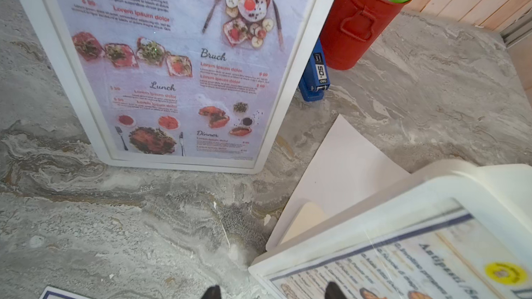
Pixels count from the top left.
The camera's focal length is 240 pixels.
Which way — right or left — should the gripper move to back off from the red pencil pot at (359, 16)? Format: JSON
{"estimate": "left"}
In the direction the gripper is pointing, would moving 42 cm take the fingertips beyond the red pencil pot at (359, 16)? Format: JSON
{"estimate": true}
